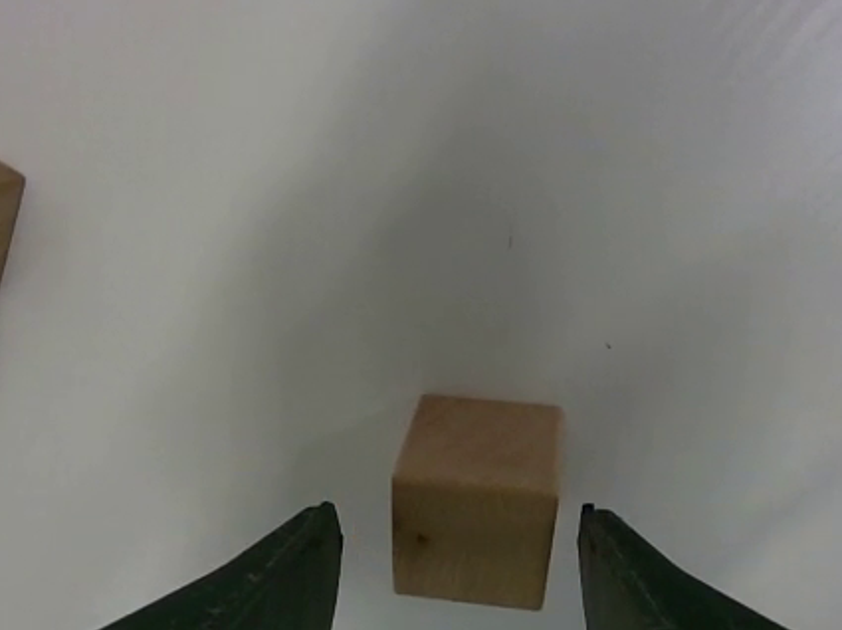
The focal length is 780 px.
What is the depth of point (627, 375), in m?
0.15
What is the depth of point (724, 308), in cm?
14.5
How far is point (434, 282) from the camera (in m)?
0.15
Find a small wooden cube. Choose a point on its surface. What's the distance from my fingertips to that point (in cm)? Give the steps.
Where the fingertips would meet: pixel (455, 521), depth ≈ 14.9 cm
Small wooden cube: pixel (478, 502), depth ≈ 13.8 cm
Ahead = object depth - fingertip depth = 13.8 - 14.9 = -1.1 cm
Right of the fingertips ≈ 0.5 cm
Down from the fingertips ≈ -0.5 cm
Total distance = sqrt(ahead^2 + right^2 + down^2) = sqrt((-1.1)^2 + 0.5^2 + (-0.5)^2) = 1.3 cm
